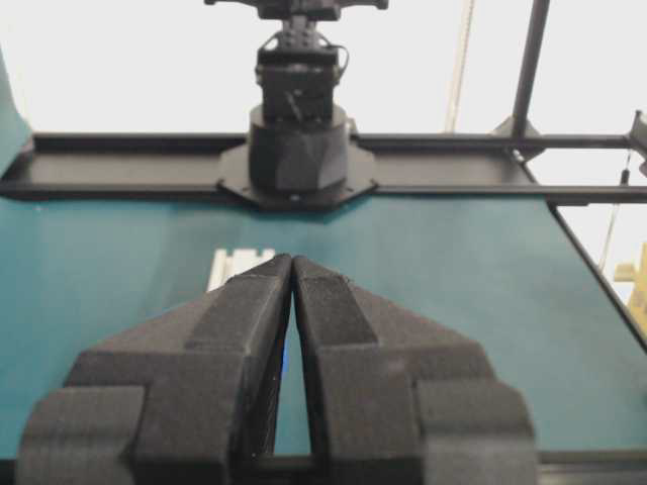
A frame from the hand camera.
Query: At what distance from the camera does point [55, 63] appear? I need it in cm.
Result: Depth: 109.4cm.
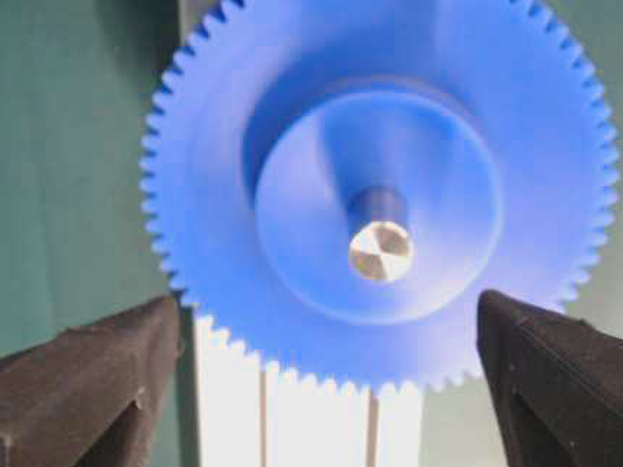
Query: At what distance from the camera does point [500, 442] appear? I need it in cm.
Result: Depth: 29.1cm.
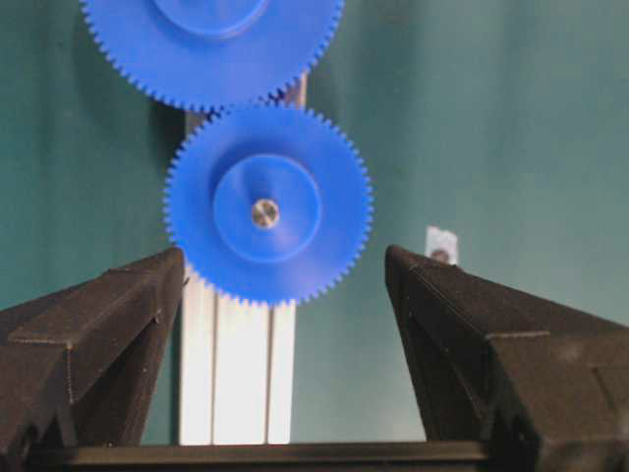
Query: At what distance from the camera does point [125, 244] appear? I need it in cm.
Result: Depth: 36.6cm.
